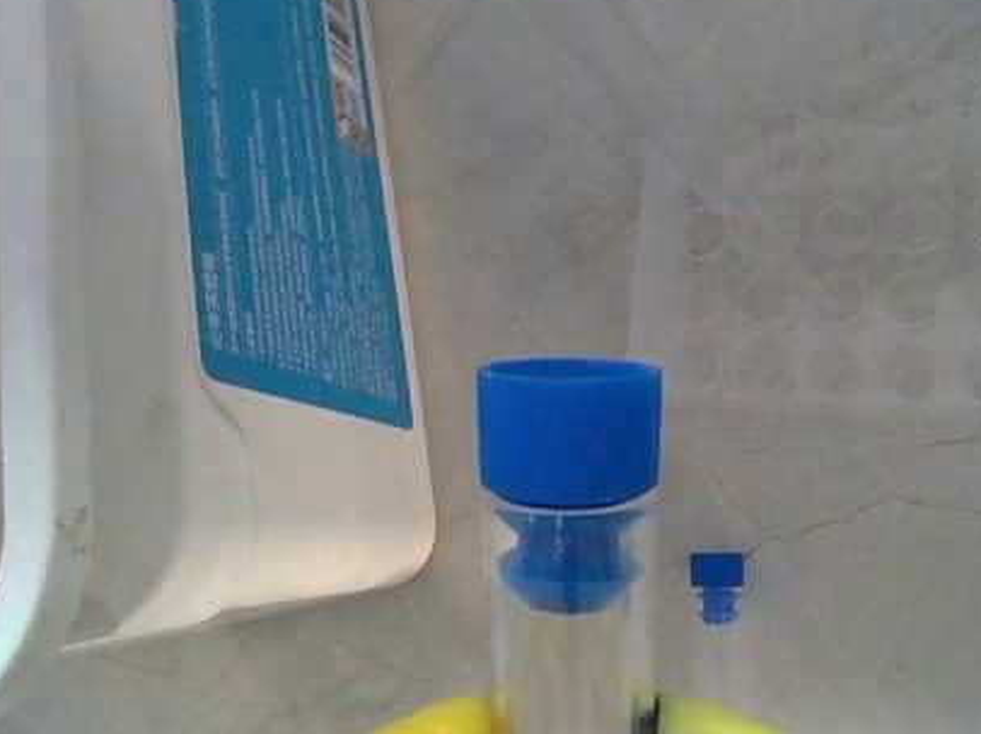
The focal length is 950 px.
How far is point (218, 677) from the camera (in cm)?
36.0
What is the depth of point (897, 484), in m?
0.267
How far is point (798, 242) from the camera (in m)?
0.289
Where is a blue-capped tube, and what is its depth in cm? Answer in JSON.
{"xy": [564, 423], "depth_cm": 7.6}
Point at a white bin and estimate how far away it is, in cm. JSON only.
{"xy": [32, 479], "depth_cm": 16.5}
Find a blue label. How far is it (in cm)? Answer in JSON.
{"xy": [286, 194], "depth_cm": 28.2}
